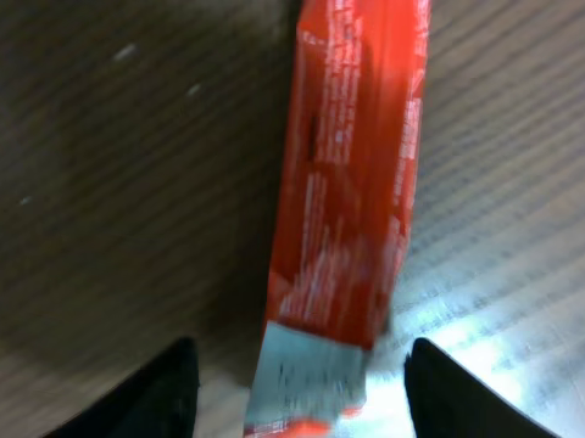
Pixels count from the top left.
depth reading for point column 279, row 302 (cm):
9
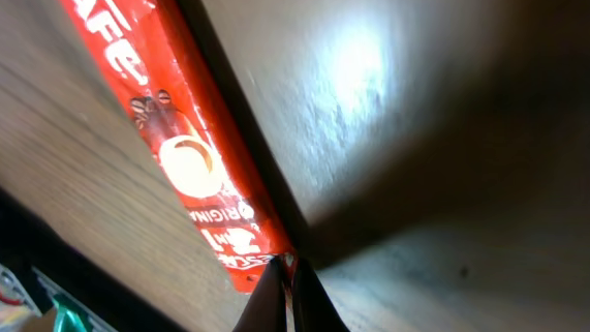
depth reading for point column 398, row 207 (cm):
7
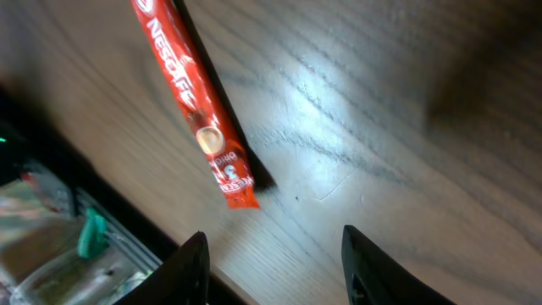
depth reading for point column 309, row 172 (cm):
15
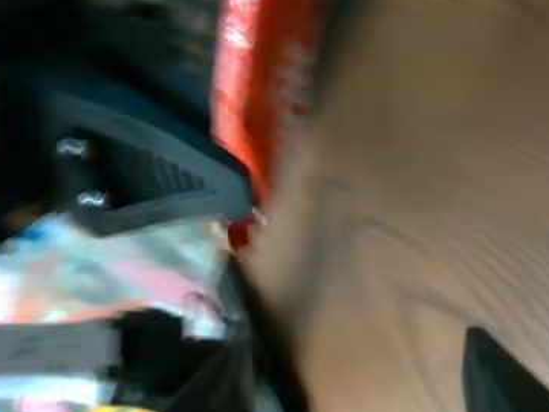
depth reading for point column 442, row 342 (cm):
32
